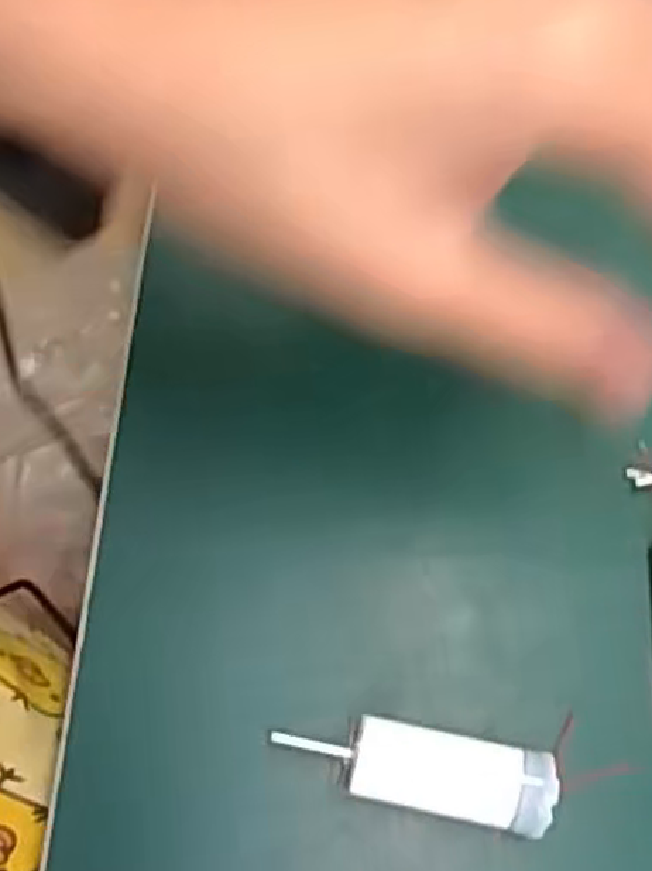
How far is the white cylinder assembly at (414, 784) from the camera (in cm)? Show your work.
Edges: (268, 738), (559, 799)
True span ≈ 7.5 cm
Apparent span = √((559 − 268)² + (799 − 738)²) = 297 px
Focal length ≈ 1100 px
Depth = focal length × true span / apparent span = 1100 × 7.5 / 297 = 27.8 cm
